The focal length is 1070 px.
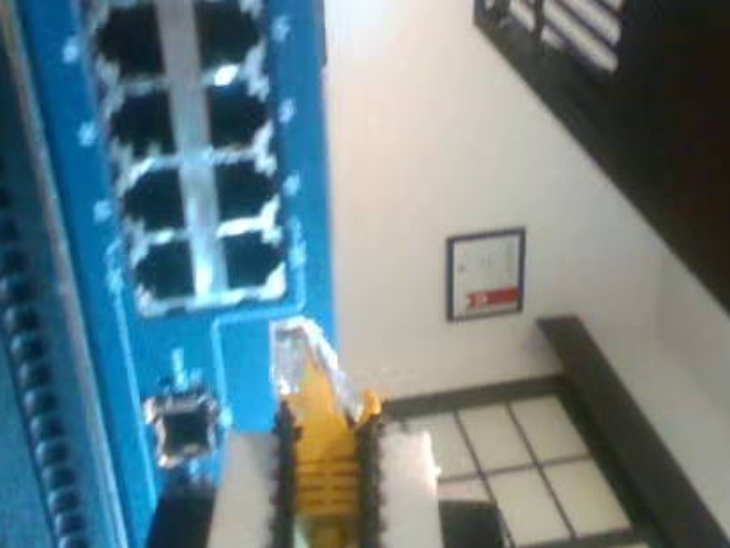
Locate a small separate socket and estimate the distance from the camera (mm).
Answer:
(186, 425), 201 mm

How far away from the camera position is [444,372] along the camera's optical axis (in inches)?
116.78

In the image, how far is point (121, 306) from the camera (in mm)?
184

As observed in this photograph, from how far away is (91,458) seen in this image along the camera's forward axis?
18.6 cm

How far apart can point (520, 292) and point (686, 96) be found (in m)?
2.524

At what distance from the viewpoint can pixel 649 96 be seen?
1.310 feet

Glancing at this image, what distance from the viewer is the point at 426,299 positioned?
2.845 meters

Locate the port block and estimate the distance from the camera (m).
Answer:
(168,94), 0.167 m

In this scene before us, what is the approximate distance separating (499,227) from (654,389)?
2.050ft

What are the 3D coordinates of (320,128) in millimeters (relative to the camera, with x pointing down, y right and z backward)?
(-24, -7, -175)

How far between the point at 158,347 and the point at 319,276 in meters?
0.031

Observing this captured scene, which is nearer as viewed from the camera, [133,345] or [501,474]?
[133,345]

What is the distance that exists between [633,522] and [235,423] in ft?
8.453

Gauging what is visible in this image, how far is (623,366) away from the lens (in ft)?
9.866

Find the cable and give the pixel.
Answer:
(326,481)

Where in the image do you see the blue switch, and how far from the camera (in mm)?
[220, 68], 166 mm

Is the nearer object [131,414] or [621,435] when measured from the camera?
[131,414]

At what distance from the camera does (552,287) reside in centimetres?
287.7

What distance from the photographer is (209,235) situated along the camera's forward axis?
0.597 feet

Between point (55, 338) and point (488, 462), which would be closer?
point (55, 338)

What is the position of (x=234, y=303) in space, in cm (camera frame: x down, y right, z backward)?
(0.5, -2.3, -19.0)

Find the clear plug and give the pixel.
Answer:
(294, 352)
